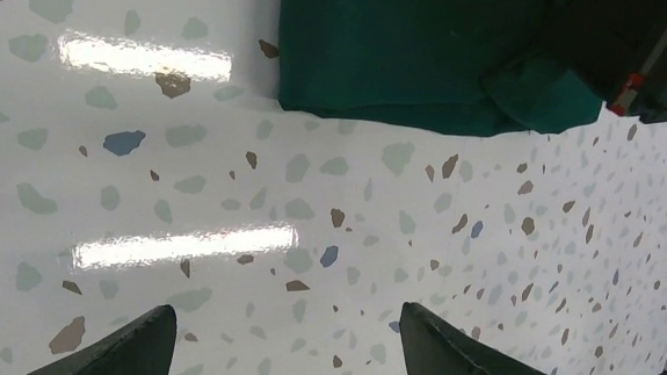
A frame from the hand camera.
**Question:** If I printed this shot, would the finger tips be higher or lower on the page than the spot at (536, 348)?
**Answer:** Higher.

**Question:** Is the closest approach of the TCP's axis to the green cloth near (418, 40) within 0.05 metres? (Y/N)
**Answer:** N.

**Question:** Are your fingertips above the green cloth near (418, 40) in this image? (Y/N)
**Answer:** N.

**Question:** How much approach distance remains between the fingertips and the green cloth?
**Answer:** Roughly 0.149 metres.

